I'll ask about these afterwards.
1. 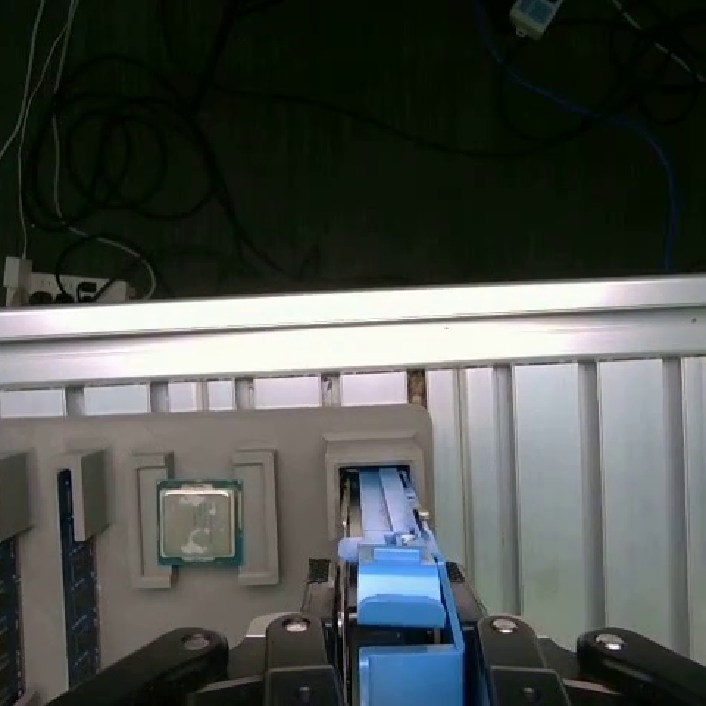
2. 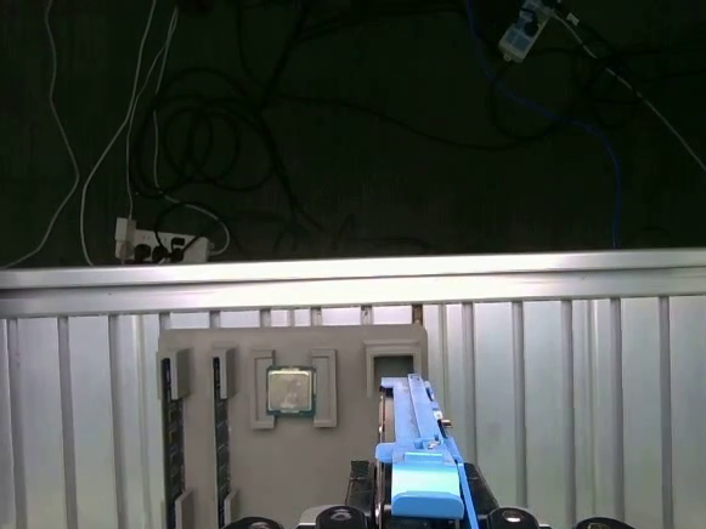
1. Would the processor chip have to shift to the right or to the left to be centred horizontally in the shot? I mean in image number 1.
right
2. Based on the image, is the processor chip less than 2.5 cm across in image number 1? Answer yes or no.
no
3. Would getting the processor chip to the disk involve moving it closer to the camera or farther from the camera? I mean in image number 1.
closer
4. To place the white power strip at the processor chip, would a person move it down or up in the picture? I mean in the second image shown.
down
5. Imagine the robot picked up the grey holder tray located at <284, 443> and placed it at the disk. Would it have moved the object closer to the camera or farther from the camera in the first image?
closer
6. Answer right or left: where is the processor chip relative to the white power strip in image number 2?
right
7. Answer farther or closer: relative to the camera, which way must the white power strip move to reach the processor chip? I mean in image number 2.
closer
